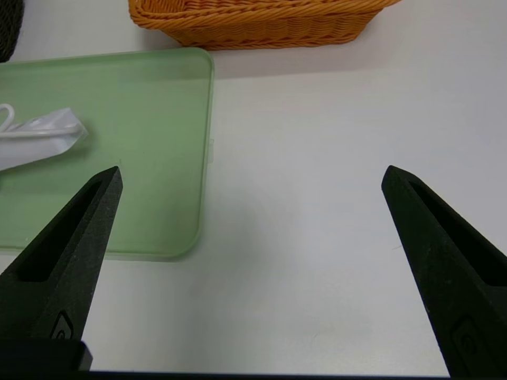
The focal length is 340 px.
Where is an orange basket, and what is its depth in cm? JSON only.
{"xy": [210, 24], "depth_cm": 35.8}
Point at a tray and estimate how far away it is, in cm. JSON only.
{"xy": [137, 94], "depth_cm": 44.0}
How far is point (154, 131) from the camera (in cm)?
41.6
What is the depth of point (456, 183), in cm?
33.6
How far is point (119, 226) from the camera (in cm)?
38.0
